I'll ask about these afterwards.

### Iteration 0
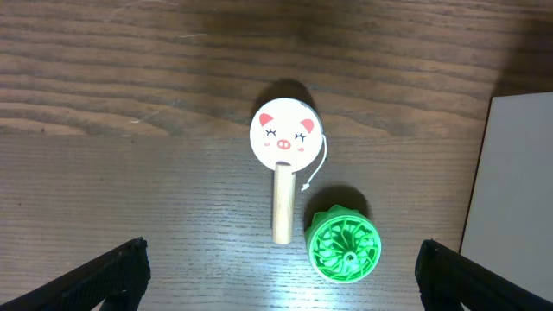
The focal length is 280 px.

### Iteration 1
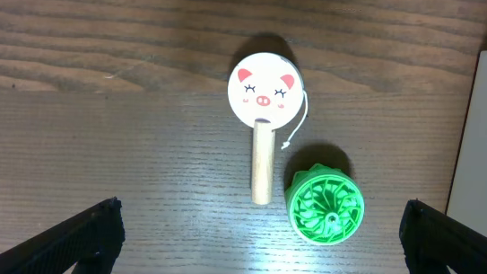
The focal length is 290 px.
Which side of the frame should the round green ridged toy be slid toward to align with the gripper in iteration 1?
left
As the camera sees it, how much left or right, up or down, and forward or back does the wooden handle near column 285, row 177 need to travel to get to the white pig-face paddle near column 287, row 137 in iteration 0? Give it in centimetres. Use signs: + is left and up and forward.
[-0.1, 2.6, -0.4]
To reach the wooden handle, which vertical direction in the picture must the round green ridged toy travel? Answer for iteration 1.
up
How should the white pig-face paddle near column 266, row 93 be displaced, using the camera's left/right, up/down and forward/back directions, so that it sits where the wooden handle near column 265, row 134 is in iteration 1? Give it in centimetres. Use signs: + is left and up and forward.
[0.1, -2.6, 0.4]
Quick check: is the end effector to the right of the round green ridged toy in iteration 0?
no
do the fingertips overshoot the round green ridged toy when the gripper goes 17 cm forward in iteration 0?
yes
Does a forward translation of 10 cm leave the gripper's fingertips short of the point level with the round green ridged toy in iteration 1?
no
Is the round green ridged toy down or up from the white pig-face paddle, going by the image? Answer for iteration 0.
down
